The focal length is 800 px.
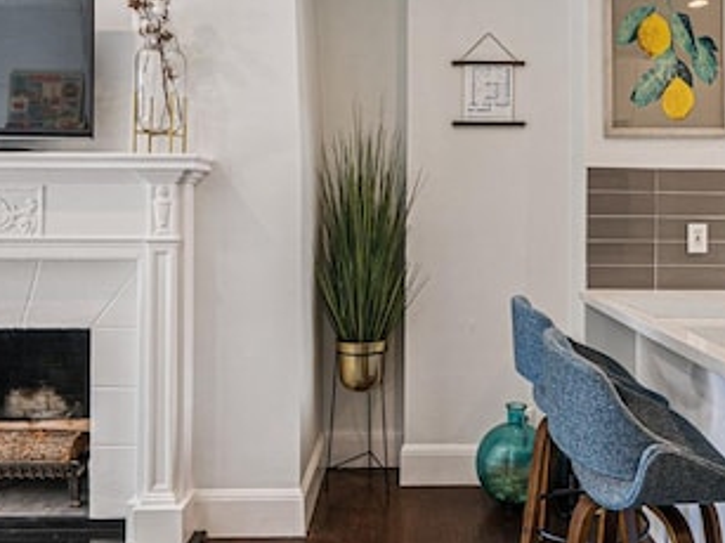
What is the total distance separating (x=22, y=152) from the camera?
2.87 metres

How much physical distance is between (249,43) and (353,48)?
2.53 ft

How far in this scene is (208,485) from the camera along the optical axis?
3.03m

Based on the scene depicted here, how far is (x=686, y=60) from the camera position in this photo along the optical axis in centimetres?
296

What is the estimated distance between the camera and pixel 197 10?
291 cm

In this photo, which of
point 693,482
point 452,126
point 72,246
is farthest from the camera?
point 452,126

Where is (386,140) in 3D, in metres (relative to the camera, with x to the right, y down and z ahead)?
(0.11, -0.59, 3.55)

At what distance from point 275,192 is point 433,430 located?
1.29m

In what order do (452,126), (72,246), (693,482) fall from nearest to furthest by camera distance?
(693,482) → (72,246) → (452,126)

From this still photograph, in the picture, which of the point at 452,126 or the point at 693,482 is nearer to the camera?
the point at 693,482

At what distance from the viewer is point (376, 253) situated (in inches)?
131

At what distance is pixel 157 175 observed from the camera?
9.15 feet

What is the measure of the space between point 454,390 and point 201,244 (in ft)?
4.19

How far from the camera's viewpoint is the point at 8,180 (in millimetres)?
2842

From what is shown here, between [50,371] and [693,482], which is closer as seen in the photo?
[693,482]

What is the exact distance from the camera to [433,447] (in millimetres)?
3503

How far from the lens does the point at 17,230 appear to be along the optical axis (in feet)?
9.41

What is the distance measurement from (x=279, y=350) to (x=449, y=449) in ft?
3.20

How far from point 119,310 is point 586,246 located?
1.78 meters

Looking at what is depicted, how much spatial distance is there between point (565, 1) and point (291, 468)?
2228mm

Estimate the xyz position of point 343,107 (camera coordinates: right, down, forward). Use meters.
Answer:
(-0.08, -0.75, 3.57)

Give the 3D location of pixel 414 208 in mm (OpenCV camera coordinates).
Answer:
(231, -276, 3450)

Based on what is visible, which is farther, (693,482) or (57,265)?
(57,265)
